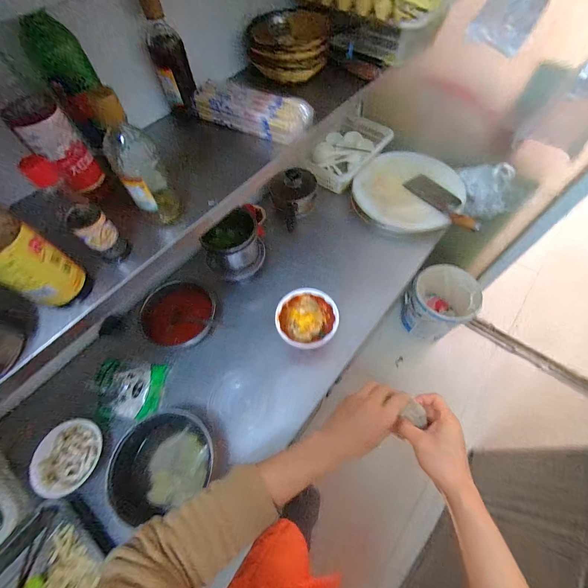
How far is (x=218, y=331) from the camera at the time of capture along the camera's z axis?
0.81m

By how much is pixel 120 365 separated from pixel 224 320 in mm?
280

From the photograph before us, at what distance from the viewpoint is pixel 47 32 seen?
404 mm

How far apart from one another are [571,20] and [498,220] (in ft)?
1.98

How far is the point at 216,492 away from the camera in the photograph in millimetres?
359

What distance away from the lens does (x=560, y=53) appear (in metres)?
0.72

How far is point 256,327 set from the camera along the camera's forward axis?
0.84m

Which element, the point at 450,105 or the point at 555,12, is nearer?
the point at 555,12

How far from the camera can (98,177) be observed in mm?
486

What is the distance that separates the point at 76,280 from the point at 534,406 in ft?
6.14

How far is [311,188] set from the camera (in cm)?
97.1

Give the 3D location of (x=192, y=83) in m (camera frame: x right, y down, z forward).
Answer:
(-0.209, -0.432, 0.587)

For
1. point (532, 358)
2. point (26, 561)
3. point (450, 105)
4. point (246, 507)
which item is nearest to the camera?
point (246, 507)

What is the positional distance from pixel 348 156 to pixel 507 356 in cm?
130.9

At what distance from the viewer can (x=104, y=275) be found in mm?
432

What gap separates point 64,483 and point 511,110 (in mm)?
1487

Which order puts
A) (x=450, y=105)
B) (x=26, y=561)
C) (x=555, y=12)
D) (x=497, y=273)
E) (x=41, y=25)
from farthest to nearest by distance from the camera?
(x=497, y=273) > (x=450, y=105) > (x=555, y=12) > (x=26, y=561) > (x=41, y=25)

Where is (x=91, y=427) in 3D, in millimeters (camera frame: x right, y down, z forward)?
(-455, 299, 643)

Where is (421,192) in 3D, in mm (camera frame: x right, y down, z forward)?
(432, -344, 967)

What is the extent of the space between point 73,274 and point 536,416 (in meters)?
1.88

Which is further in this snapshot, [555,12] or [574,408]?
[574,408]

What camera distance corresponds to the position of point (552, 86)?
765 mm
